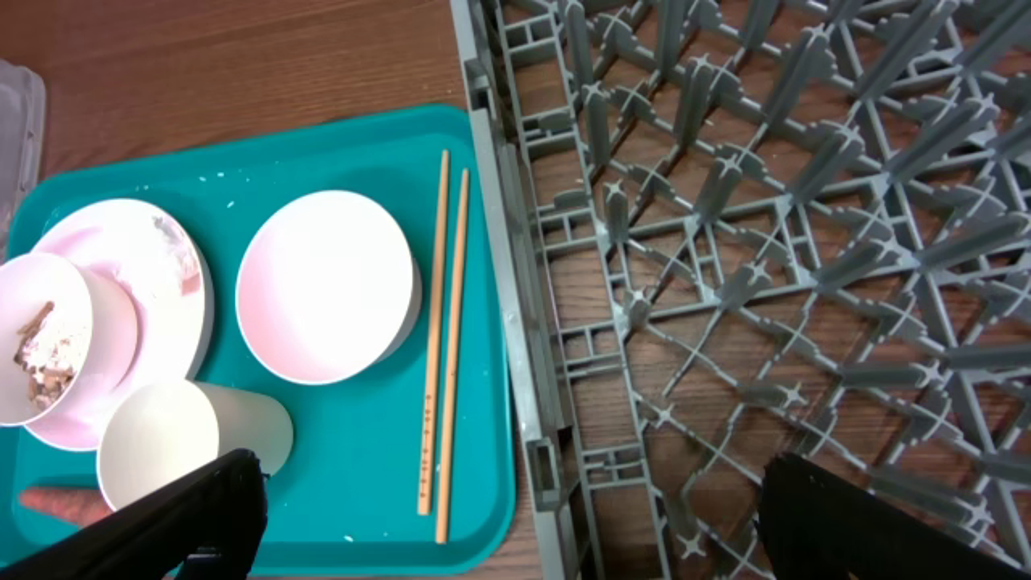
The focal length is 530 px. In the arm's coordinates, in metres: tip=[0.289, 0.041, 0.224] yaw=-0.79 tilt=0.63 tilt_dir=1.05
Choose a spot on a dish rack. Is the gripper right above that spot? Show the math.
Dish rack: at (753, 158)
Spot straight below the gripper: (585, 410)
Offset right in the image ~ 0.098 m
Offset up in the image ~ 0.140 m
Image right, in the arm's axes = (cos(yaw), sin(yaw)) = (cos(-0.79), sin(-0.79)) = (0.704, -0.710)
Image up, in the arm's axes = (-sin(yaw), cos(yaw)) = (0.710, 0.704)
Move = offset right * image right + offset up * image up = 0.098 * (0.704, -0.710) + 0.140 * (0.710, 0.704) = (0.168, 0.029) m
Target = tip + move = (0.289, 0.041) + (0.168, 0.029) = (0.457, 0.070) m
Length of the move = sqrt(0.168**2 + 0.029**2) = 0.170 m
Lined up (within 0.02 m)? 0.170 >= 0.02, so no
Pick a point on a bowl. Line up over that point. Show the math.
Bowl: at (327, 281)
Spot straight below the gripper: (585, 410)
Offset right in the image ~ -0.174 m
Offset up in the image ~ 0.085 m
Image right, in the arm's axes = (cos(yaw), sin(yaw)) = (cos(-0.79), sin(-0.79)) = (0.704, -0.710)
Image up, in the arm's axes = (-sin(yaw), cos(yaw)) = (0.710, 0.704)
Move = offset right * image right + offset up * image up = -0.174 * (0.704, -0.710) + 0.085 * (0.710, 0.704) = (-0.062, 0.183) m
Target = tip + move = (0.289, 0.041) + (-0.062, 0.183) = (0.227, 0.224) m
Length of the move = sqrt((-0.062)**2 + 0.183**2) = 0.193 m
Lined up to begin with (within 0.02 m)? 0.193 >= 0.02, so no
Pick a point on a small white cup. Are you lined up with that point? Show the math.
Small white cup: at (184, 419)
Spot straight below the gripper: (585, 410)
Offset right in the image ~ -0.213 m
Offset up in the image ~ -0.005 m
Image right, in the arm's axes = (cos(yaw), sin(yaw)) = (cos(-0.79), sin(-0.79)) = (0.704, -0.710)
Image up, in the arm's axes = (-sin(yaw), cos(yaw)) = (0.710, 0.704)
Move = offset right * image right + offset up * image up = -0.213 * (0.704, -0.710) + (-0.005) * (0.710, 0.704) = (-0.154, 0.148) m
Target = tip + move = (0.289, 0.041) + (-0.154, 0.148) = (0.135, 0.189) m
Length of the move = sqrt((-0.154)**2 + 0.148**2) = 0.214 m
Lined up (within 0.02 m)? 0.214 >= 0.02, so no
